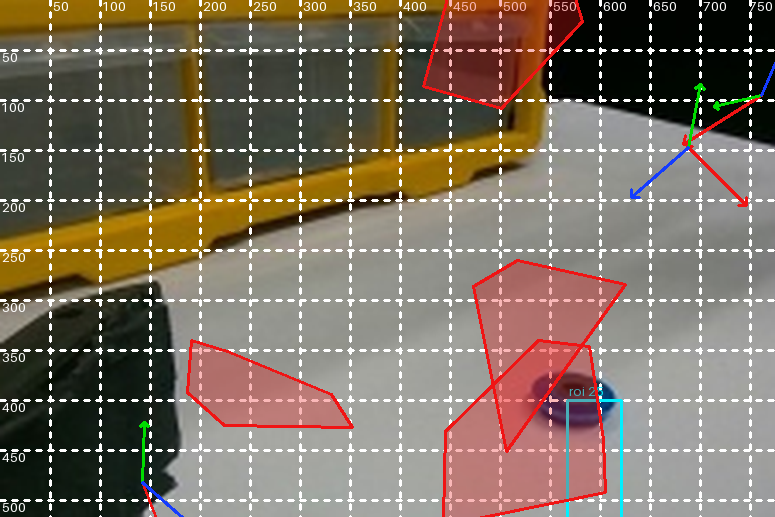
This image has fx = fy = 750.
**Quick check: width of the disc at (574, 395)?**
About 29 mm.

